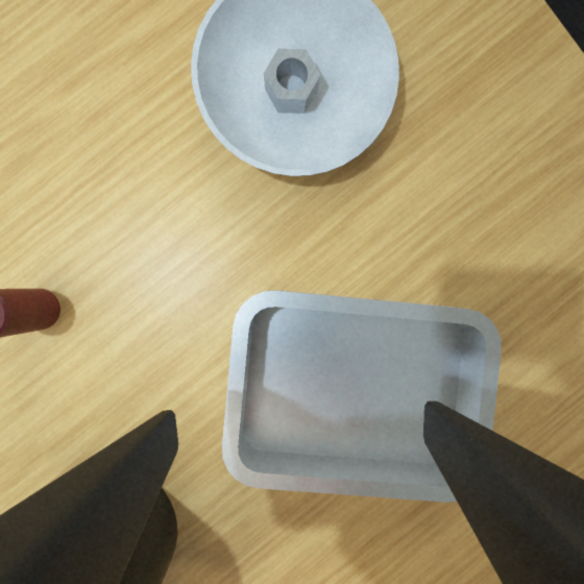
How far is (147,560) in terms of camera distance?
0.488 feet

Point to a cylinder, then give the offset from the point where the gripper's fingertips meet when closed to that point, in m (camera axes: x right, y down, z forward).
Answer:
[27,311], offset (-0.133, -0.041, 0.036)

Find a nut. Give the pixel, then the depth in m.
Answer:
(294, 68), 0.171 m

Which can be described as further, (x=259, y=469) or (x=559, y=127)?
(x=559, y=127)

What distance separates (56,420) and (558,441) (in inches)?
11.66

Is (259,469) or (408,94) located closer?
(259,469)

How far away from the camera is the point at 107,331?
181 mm

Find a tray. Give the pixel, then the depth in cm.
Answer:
(350, 391), 18.3 cm

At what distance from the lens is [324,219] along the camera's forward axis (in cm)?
18.3

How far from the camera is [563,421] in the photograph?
0.624 feet

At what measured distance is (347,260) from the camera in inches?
7.24

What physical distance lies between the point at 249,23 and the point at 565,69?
0.607 ft

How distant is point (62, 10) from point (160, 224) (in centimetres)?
13.0

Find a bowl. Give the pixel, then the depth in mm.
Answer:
[340, 96], 178 mm

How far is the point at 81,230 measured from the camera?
0.587 feet

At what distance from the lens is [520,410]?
0.620ft

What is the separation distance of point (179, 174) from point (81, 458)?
17.2 centimetres

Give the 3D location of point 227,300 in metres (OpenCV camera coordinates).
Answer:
(-0.037, 0.005, 0.182)

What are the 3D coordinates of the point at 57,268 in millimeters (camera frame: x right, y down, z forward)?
(-133, -13, 179)

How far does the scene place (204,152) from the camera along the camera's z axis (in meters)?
0.18
